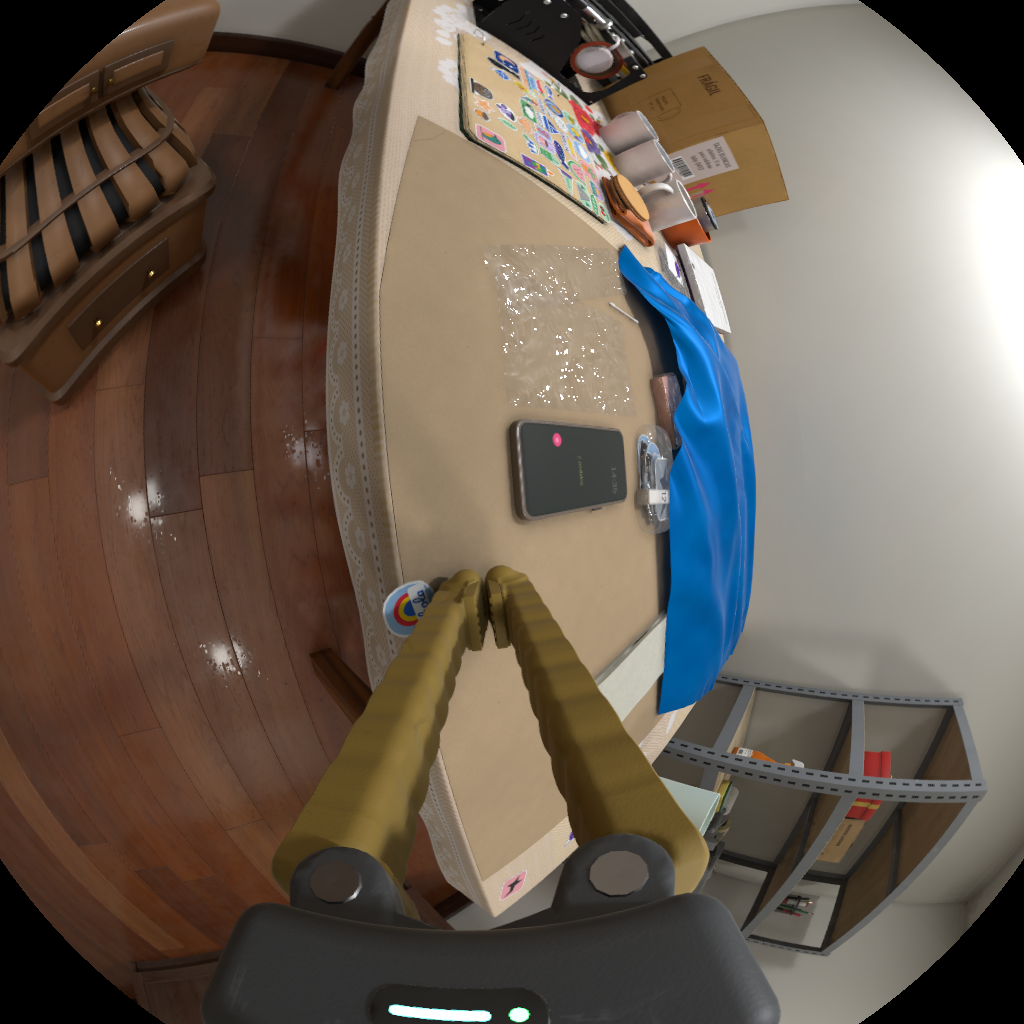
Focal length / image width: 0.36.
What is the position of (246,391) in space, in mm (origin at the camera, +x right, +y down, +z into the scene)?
(-643, -292, 711)

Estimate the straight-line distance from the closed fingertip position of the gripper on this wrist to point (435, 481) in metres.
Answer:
0.081

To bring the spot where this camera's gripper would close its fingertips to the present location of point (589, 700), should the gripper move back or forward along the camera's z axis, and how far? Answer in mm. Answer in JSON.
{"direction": "back", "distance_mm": 134}

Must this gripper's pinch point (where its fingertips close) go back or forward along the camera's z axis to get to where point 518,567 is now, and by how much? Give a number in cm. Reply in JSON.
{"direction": "forward", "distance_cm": 5.7}

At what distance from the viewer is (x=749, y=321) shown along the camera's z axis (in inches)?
32.02

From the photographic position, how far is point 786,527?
84.3cm

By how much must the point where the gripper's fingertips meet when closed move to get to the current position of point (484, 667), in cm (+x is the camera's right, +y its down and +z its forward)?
(-0.5, 6.0, 3.3)

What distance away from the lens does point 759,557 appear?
911mm

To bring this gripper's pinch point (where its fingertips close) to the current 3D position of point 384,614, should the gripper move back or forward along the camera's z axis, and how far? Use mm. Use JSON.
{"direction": "back", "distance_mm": 21}

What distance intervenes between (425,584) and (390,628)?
0.116 ft

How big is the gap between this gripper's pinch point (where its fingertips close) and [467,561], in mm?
34

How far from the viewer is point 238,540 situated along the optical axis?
0.713 metres

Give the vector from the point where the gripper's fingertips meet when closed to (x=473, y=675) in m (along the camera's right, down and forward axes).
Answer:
(-0.012, 0.063, 0.025)

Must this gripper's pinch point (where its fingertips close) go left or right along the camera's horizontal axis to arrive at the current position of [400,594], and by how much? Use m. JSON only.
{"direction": "left", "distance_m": 0.051}

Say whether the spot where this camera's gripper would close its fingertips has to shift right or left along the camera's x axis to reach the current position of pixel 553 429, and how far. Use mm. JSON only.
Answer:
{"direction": "right", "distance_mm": 49}

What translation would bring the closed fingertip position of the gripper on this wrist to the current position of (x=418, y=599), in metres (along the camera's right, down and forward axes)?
(-0.042, -0.001, -0.005)

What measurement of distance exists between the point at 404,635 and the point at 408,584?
0.106 ft

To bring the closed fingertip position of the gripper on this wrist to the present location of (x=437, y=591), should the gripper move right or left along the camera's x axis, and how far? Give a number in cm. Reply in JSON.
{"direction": "left", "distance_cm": 2.8}

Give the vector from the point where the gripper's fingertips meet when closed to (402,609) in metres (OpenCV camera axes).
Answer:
(-0.050, 0.003, -0.013)

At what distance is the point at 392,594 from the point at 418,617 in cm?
2.4
